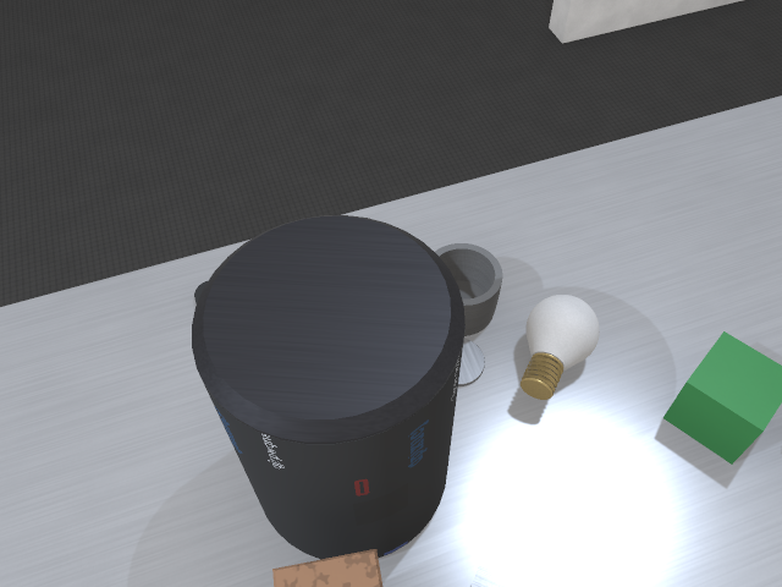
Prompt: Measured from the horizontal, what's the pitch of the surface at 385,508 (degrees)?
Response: 90

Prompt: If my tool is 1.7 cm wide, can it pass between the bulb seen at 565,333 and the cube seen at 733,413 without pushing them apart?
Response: yes

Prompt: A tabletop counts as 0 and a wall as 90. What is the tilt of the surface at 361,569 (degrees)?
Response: 0

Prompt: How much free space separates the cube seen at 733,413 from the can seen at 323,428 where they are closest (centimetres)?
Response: 9.1

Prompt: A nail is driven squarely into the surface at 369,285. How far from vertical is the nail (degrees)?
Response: 0

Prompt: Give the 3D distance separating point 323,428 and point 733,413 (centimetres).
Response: 16.6

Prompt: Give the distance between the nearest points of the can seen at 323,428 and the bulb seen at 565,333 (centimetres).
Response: 3.6

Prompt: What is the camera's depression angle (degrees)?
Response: 54

